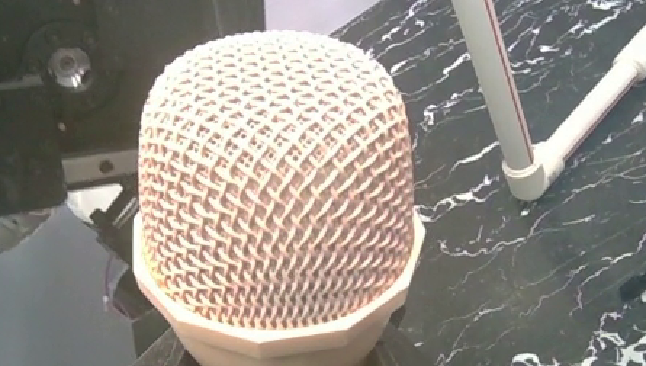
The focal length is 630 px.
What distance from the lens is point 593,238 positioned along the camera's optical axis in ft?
1.810

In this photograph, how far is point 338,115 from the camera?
9.4cm

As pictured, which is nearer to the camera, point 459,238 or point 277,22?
point 459,238

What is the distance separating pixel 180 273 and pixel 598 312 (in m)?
0.487

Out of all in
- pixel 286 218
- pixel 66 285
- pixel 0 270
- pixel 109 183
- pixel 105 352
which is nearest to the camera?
pixel 286 218

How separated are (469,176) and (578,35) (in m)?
0.206

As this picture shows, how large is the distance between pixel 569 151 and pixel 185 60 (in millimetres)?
556

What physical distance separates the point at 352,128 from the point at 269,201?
0.016 meters

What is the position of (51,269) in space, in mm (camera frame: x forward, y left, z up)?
(874, 389, -123)

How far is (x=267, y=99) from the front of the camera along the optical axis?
0.305 ft

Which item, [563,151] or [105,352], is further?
[105,352]

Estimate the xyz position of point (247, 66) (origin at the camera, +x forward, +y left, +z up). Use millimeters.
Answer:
(97, 12, 18)

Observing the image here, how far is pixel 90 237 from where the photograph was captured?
879mm

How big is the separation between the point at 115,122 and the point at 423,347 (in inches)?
15.10

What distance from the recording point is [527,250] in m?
0.571

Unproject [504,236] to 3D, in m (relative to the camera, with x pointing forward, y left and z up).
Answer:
(0.591, -0.168, -0.050)

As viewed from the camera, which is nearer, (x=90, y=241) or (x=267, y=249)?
(x=267, y=249)

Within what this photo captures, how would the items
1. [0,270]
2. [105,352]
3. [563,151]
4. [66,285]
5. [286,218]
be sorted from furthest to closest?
[0,270], [66,285], [105,352], [563,151], [286,218]

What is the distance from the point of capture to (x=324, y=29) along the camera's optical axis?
3.099ft

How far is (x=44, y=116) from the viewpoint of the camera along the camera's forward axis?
0.233 m

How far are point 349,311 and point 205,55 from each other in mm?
46

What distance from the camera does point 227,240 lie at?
0.092 meters

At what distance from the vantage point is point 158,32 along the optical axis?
244 millimetres
